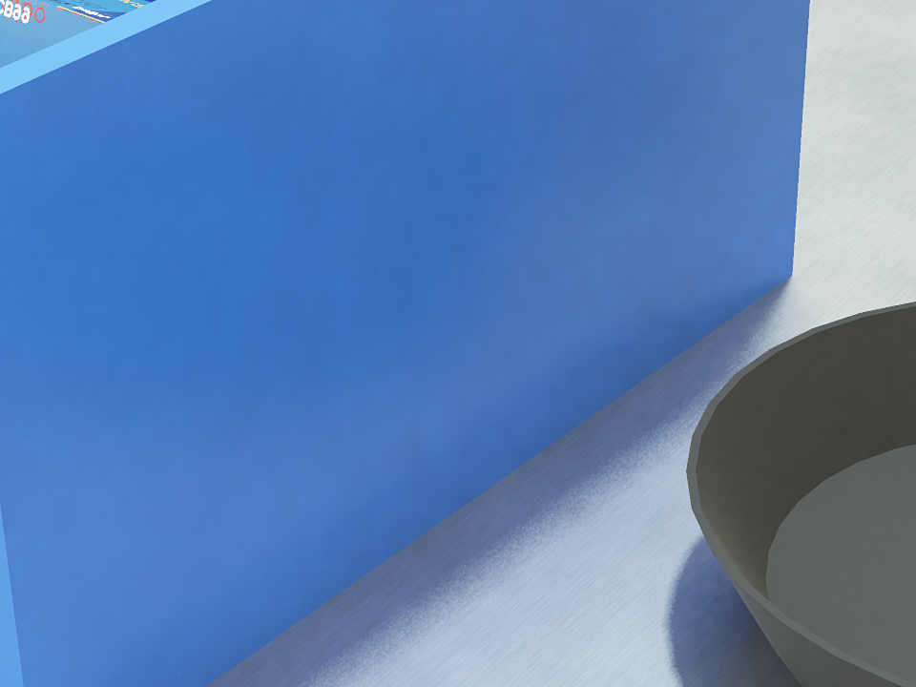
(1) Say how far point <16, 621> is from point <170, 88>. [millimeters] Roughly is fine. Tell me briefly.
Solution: approx 153 mm
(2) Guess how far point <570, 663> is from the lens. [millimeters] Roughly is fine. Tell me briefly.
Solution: Estimated at 776 mm.
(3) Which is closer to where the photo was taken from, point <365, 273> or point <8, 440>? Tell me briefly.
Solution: Point <8, 440>, by the look of it.
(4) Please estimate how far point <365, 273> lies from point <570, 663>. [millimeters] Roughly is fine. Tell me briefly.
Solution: Approximately 137 mm.
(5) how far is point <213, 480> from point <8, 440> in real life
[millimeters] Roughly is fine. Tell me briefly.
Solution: About 90 mm apart.
